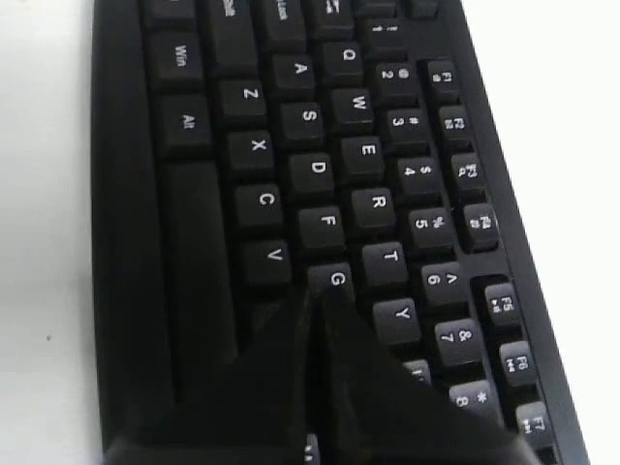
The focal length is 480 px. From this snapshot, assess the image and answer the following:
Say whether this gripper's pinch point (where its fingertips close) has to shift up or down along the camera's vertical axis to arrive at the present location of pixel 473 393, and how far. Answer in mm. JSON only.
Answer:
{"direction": "down", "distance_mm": 22}

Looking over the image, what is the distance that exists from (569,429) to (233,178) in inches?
5.34

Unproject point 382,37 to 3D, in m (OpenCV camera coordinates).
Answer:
(0.027, -0.066, 0.180)

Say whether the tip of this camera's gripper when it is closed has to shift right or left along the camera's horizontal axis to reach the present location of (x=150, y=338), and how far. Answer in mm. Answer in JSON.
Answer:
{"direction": "left", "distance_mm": 47}

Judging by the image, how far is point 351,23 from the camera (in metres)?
0.179

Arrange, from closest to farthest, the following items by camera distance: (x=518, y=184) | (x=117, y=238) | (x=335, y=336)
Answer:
(x=335, y=336) < (x=117, y=238) < (x=518, y=184)

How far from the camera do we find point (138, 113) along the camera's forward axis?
156 mm

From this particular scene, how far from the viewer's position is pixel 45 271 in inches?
5.96

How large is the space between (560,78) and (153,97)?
17.7 centimetres

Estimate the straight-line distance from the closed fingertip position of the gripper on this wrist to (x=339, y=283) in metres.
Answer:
0.034

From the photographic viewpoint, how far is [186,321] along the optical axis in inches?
5.49

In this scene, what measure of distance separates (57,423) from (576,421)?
0.162m

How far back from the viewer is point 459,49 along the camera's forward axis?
0.623ft

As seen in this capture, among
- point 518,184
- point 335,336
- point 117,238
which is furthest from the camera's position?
point 518,184

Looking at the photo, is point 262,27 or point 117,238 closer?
point 117,238

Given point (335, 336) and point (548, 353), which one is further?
point (548, 353)

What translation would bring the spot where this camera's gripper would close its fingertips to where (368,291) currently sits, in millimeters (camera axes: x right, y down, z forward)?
(18, -9, 34)

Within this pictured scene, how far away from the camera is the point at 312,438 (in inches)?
5.41

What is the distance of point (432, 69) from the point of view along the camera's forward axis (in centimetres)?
18.2

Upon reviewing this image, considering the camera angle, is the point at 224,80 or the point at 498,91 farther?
the point at 498,91

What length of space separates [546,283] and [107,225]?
163mm

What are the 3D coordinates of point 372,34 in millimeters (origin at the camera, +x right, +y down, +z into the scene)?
(24, -67, 180)

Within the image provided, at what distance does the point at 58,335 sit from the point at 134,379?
0.103 ft

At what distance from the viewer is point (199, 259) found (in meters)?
0.145

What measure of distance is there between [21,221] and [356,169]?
4.33 inches

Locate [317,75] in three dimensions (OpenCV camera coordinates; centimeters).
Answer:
(0.3, -5.0, 17.2)

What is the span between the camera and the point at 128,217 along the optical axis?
0.147 metres
